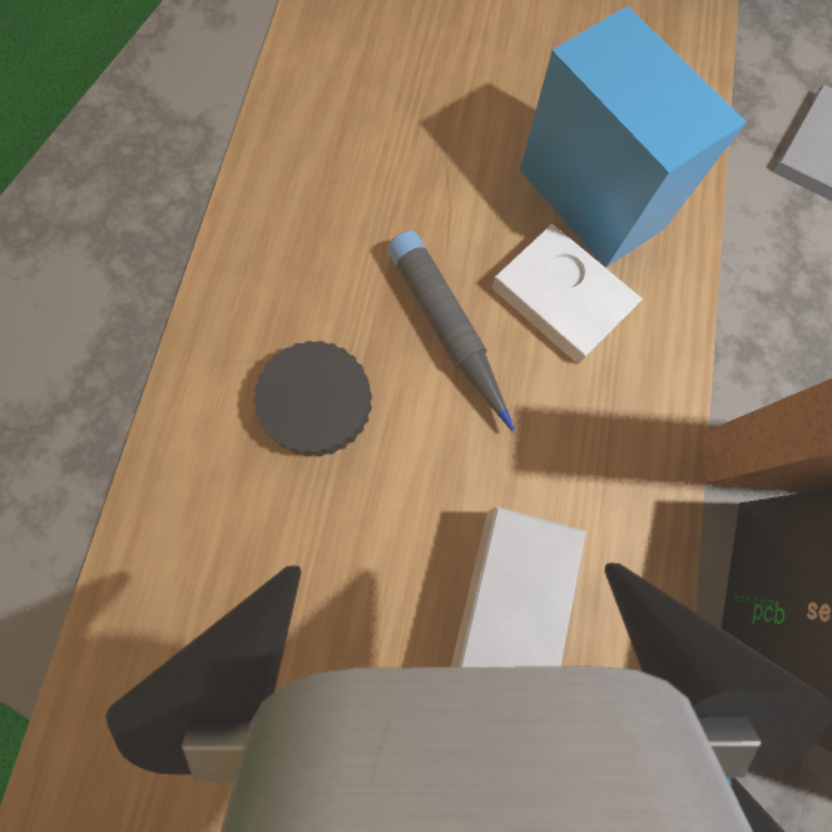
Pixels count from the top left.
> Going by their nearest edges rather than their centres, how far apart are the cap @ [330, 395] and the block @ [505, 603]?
approximately 72 mm
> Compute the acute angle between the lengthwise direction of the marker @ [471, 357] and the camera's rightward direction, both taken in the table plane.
approximately 62 deg
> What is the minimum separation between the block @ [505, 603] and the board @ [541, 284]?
approximately 84 mm
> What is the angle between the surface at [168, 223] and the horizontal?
approximately 0 deg
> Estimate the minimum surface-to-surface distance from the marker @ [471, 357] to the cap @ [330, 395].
approximately 41 mm
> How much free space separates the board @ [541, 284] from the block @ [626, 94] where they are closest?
approximately 8 mm
